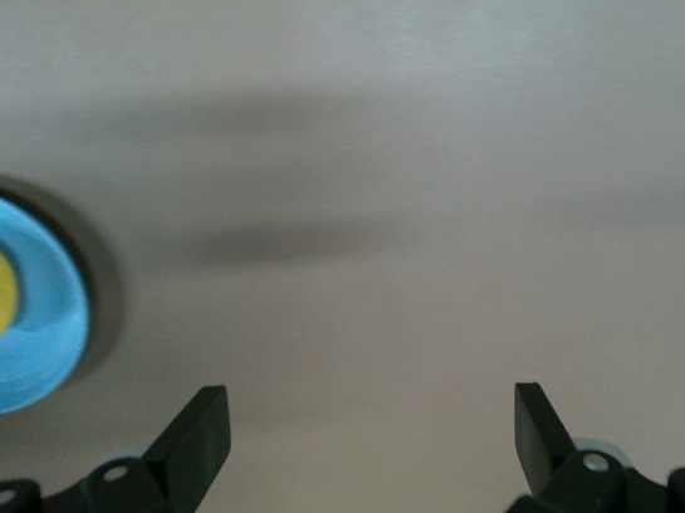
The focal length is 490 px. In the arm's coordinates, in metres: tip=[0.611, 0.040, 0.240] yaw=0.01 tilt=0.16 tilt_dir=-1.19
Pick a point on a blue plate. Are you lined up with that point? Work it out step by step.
Blue plate: pixel (43, 346)
Spot straight below the gripper: (371, 207)
Offset right in the image ≈ -0.278 m
Offset up in the image ≈ -0.111 m
Image right, in the arm's axes = (cos(yaw), sin(yaw)) = (cos(0.01), sin(0.01)) = (1.000, 0.010)
Image up, in the arm's axes = (-sin(yaw), cos(yaw)) = (-0.010, 1.000)
Move = offset right × image right + offset up × image up = -0.278 × (1.000, 0.010) + (-0.111) × (-0.010, 1.000) = (-0.277, -0.114) m
Goal = tip + move = (0.611, 0.040) + (-0.277, -0.114) = (0.334, -0.074) m
Distance to move = √((-0.277)² + (-0.114)²) = 0.300 m
Lined up (within 0.02 m)? 0.300 ≥ 0.02, so no
